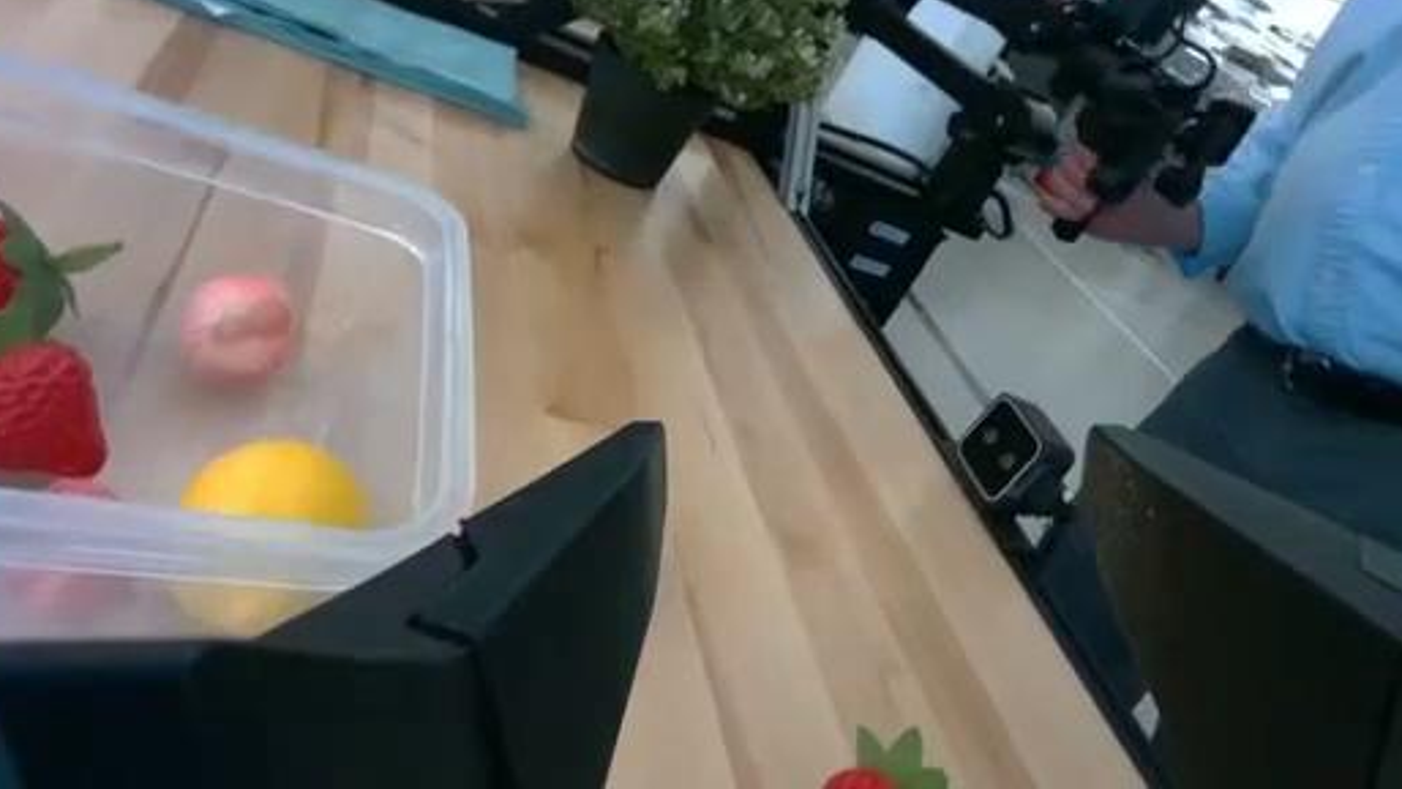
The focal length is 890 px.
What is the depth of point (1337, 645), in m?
0.06
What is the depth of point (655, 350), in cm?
44.1
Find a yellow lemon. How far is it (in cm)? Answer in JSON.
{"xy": [279, 479], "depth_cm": 21.5}
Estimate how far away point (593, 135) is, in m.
0.58
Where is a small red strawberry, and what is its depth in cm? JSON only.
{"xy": [17, 416], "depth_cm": 21.4}
